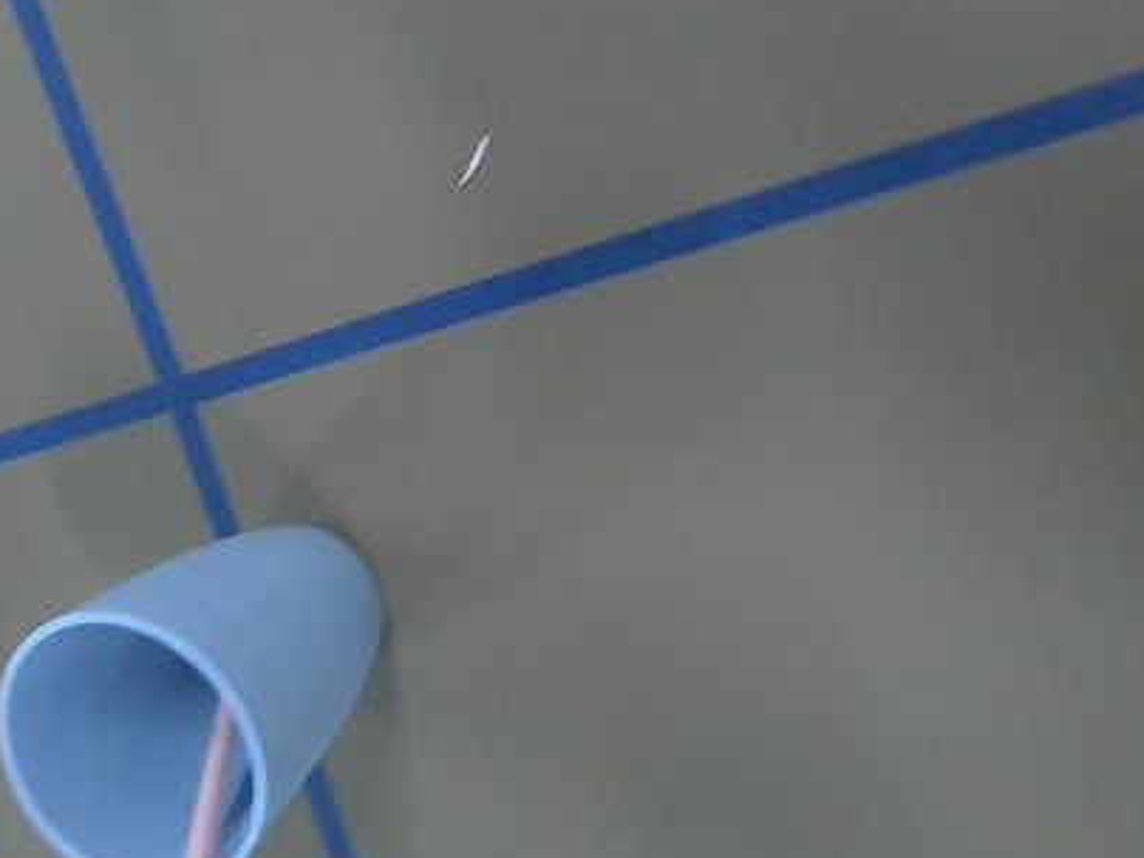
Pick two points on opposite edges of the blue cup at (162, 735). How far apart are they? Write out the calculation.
True size ≈ 11.4 cm
Opposite edges: (21, 806), (381, 626)
Apparent size = √((381 − 21)² + (806 − 626)²) = 402 px
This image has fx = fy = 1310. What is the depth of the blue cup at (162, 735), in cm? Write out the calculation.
Distance = focal length × true size / apparent size = 1310 × 11.4 / 402 = 37.1 cm
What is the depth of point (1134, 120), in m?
0.301
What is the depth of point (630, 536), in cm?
37.6
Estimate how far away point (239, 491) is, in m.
0.419
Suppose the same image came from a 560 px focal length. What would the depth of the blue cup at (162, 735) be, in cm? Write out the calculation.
Distance = focal length × true size / apparent size = 560 × 11.4 / 402 = 15.9 cm
